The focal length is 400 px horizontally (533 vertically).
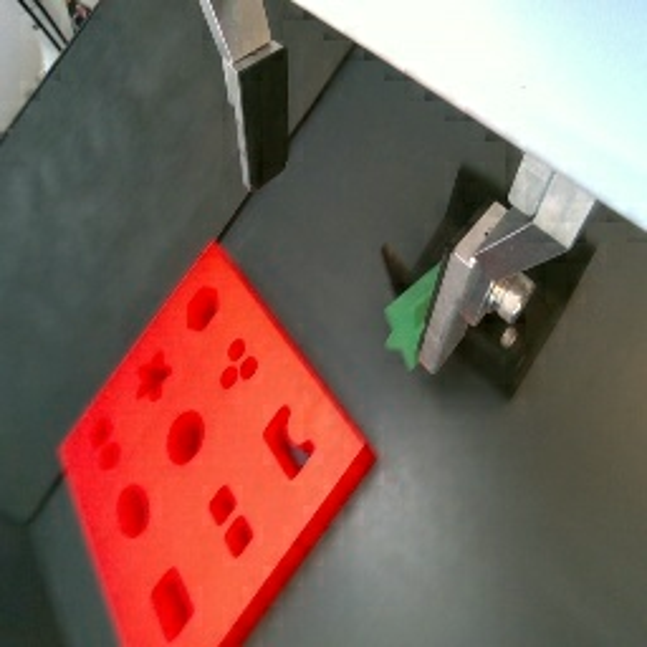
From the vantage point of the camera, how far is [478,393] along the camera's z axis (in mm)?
331

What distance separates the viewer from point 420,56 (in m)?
0.08

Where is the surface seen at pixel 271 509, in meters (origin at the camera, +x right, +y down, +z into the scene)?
(-0.035, 0.109, 0.312)

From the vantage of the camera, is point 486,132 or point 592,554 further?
point 486,132

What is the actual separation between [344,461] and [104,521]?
233mm

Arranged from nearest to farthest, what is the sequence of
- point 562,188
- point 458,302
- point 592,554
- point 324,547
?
point 562,188, point 458,302, point 592,554, point 324,547

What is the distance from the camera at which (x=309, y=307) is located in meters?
0.41

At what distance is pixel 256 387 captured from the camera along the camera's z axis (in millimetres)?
347

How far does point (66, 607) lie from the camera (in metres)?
0.41

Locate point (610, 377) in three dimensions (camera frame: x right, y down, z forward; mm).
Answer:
(226, 30, 301)

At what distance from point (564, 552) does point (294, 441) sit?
207 mm

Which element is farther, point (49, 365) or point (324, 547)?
point (49, 365)

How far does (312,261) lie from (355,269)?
0.05m

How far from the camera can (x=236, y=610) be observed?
30.0 centimetres

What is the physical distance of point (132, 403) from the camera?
391 mm

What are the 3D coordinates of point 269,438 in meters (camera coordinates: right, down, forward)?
(-0.040, 0.072, 0.337)

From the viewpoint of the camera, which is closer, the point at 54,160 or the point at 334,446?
the point at 334,446

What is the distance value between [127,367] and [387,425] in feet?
0.87

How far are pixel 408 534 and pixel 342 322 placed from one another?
6.16 inches

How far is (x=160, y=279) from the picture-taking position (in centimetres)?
46.0

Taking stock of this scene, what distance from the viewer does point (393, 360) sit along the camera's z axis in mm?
365

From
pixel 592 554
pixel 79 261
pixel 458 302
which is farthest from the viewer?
pixel 79 261

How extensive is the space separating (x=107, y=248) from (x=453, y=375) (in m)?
0.38
